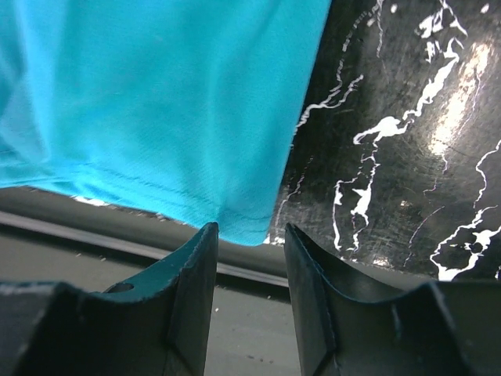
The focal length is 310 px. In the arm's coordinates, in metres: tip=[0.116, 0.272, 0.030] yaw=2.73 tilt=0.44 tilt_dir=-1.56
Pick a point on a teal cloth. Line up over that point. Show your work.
Teal cloth: pixel (159, 106)
Where the gripper would land: (252, 223)
Error right in the picture: about -0.041 m
Error up in the picture: about 0.057 m
Picture right, in the arm's axes = (cos(yaw), sin(yaw)) = (cos(2.73), sin(2.73)) = (-0.916, 0.400)
Picture up, in the arm's axes = (-sin(yaw), cos(yaw)) = (-0.400, -0.916)
Move = error right * picture right + error up * picture up = -0.041 * (-0.916, 0.400) + 0.057 * (-0.400, -0.916) = (0.015, -0.069) m
Goal = tip + move = (0.116, 0.272) + (0.015, -0.069) = (0.131, 0.203) m
Distance to move = sqrt(0.015^2 + (-0.069)^2) = 0.071 m
Lined up before the move (within 0.02 m)? 0.071 >= 0.02, so no
